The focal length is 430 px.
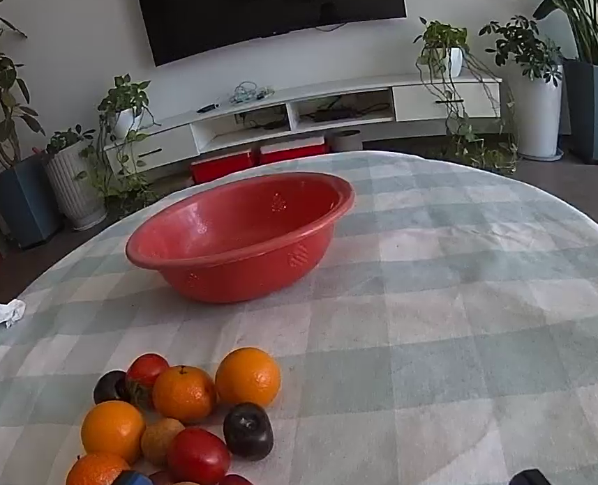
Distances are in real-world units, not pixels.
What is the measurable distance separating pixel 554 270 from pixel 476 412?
0.536ft

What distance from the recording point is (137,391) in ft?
0.773

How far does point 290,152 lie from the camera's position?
2.229 m

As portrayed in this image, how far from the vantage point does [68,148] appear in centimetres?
211.7

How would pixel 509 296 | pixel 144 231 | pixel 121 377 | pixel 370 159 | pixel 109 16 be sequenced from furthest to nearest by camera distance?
pixel 109 16 → pixel 370 159 → pixel 144 231 → pixel 509 296 → pixel 121 377

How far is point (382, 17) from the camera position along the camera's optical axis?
2.004 m

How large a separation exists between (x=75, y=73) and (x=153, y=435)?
2.657 metres

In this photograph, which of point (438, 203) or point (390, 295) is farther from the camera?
point (438, 203)

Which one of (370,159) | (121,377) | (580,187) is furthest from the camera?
(580,187)

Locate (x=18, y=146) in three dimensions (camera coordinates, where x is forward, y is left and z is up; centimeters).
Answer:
(231.9, 179.7, 74.3)

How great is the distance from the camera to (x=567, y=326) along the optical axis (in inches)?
9.19

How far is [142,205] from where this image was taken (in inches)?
85.46

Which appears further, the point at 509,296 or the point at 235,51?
the point at 235,51

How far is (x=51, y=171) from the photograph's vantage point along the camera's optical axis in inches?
84.42

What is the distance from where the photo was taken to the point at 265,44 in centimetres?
217.7

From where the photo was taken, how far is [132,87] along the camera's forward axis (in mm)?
2135

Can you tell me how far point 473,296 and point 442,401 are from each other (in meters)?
0.100

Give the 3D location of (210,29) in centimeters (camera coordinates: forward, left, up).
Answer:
(210.0, 48.2, 118.8)

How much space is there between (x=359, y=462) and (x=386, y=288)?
15.1 centimetres

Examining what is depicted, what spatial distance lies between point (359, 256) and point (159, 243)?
0.590 ft

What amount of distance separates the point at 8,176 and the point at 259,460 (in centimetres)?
265.6

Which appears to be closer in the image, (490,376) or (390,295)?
(490,376)

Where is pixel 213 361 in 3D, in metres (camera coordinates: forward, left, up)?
(0.277, 0.059, -0.078)
